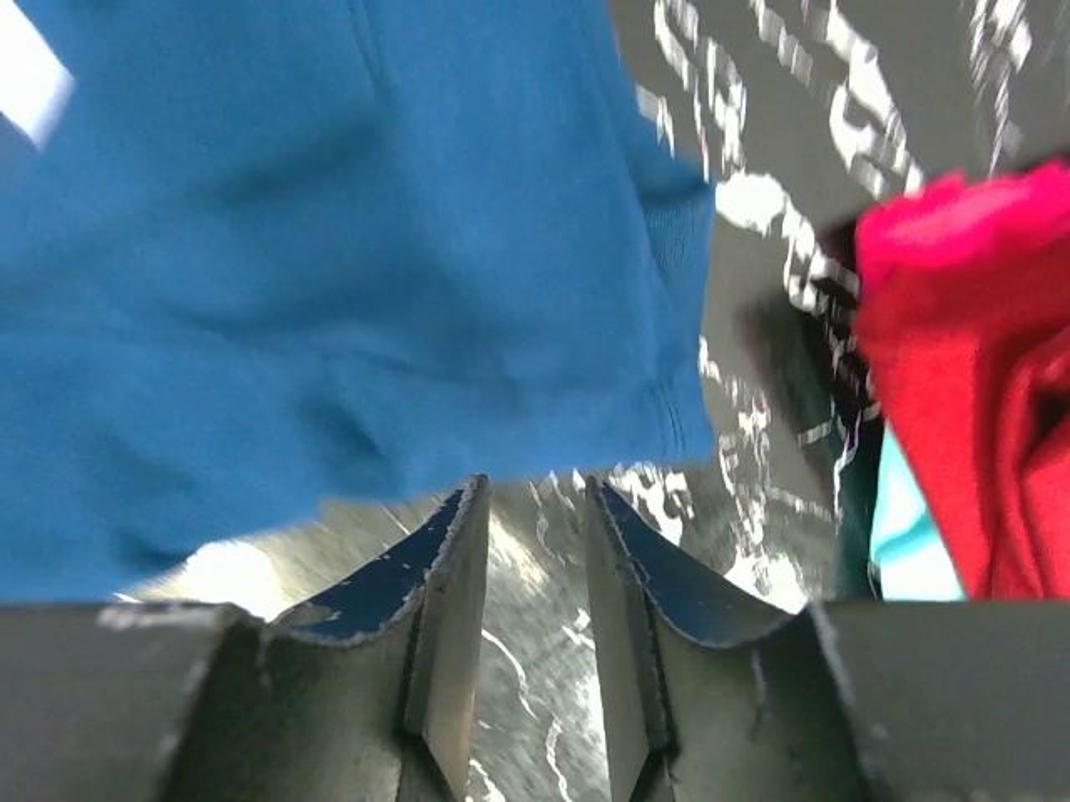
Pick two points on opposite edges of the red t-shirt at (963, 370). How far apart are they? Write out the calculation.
Physical span ≈ 15.3 cm
Edge pixels: (963, 181), (963, 585)
Span in the image = 585 - 181 = 404 px
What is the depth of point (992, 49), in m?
0.247
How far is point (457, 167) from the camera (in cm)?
20.2
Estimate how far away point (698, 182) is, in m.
0.218
